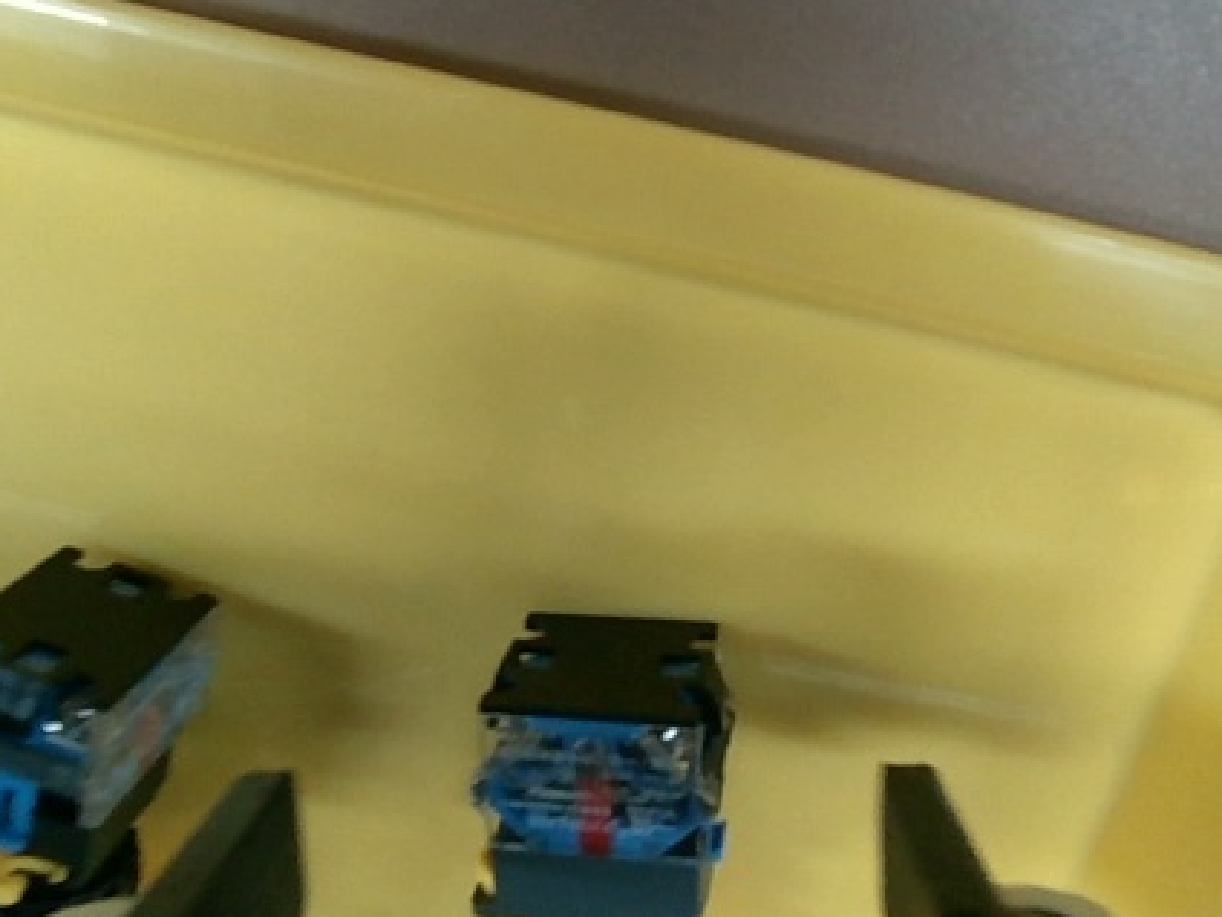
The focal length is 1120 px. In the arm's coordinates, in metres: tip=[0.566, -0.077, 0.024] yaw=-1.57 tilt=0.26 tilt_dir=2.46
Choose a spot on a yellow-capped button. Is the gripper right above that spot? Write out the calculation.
Yellow-capped button: at (603, 817)
Where the gripper would land: (590, 808)
Gap right in the picture ≈ 0.002 m
Gap up in the picture ≈ 0.001 m
Picture right, in the arm's axes = (cos(yaw), sin(yaw)) = (cos(-1.57), sin(-1.57)) = (0.001, -1.000)
Picture up, in the arm's axes = (-sin(yaw), cos(yaw)) = (1.000, 0.001)
Move = gap right × picture right + gap up × picture up = 0.002 × (0.001, -1.000) + 0.001 × (1.000, 0.001) = (0.001, -0.002) m
Goal = tip + move = (0.566, -0.077) + (0.001, -0.002) = (0.567, -0.079) m
Length of the move = √(0.001² + (-0.002)²) = 0.002 m
Lined up (within 0.02 m)? 0.002 < 0.02, so yes
